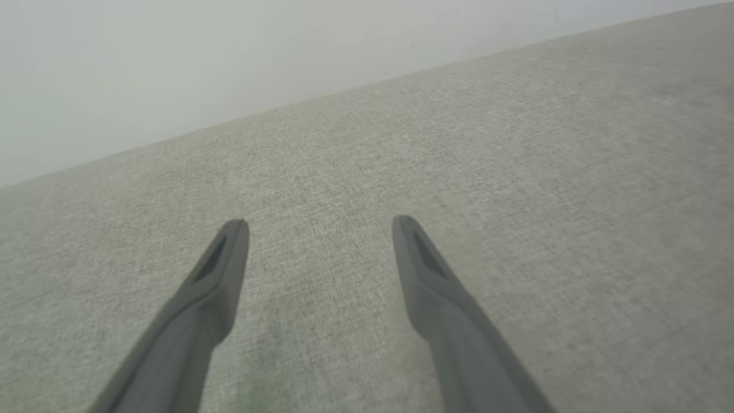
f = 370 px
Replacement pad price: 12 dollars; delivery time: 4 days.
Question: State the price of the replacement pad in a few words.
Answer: 12 dollars

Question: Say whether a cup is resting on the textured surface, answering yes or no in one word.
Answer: No

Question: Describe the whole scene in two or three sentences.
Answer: Two grey gripper fingers reach in from the bottom of the view over a plain, grey-beige surface with a fine fabric-like texture. Behind it is a pale, smooth background, and the edge between them slants up to the right. Nothing is held between the fingers.

Question: Point (x=285, y=192) vs the pale wall at (x=161, y=35): is the first one farther from the camera?
Answer: No.

Question: Give the depth of point (x=62, y=156) relative to the camera. (Unit: cm)
Answer: Approximately 44.2 cm.

Question: Is point (x=11, y=359) set back farther from the camera than point (x=350, y=106)?
Answer: No.

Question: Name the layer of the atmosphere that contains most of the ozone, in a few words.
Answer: The stratosphere

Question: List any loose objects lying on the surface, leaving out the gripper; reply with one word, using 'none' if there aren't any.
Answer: None

